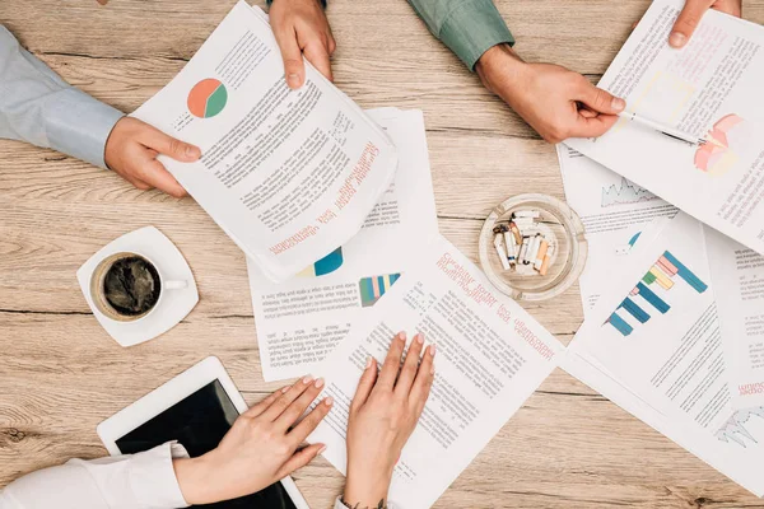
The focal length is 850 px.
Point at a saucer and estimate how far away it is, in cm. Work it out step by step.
Pixel: (168, 299)
Opposite edges: (143, 341), (147, 227)
Size in pixels = √((147 − 143)² + (341 − 227)²) = 114 px
Actual size ≈ 13.1 cm
Depth = focal length × actual size ÷ size in pixels = 850 × 13.1 ÷ 114 = 97.7 cm
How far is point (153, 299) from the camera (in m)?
0.94
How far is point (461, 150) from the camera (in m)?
0.98
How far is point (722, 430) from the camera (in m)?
0.96
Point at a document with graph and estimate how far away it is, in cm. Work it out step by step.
Pixel: (349, 266)
Opposite edges: (265, 378), (423, 118)
Size in pixels = √((423 − 265)² + (378 − 118)²) = 304 px
Actual size ≈ 34.9 cm
Depth = focal length × actual size ÷ size in pixels = 850 × 34.9 ÷ 304 = 97.6 cm
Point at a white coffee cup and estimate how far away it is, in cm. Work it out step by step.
Pixel: (102, 290)
Opposite edges: (91, 288), (187, 283)
Size in pixels = √((187 − 91)² + (288 − 283)²) = 96 px
Actual size ≈ 10.6 cm
Depth = focal length × actual size ÷ size in pixels = 850 × 10.6 ÷ 96 = 93.9 cm
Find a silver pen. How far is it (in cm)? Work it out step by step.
Pixel: (664, 129)
Opposite edges: (618, 113), (706, 143)
Size in pixels = √((706 − 618)² + (143 − 113)²) = 93 px
Actual size ≈ 10.0 cm
Depth = focal length × actual size ÷ size in pixels = 850 × 10.0 ÷ 93 = 91.4 cm
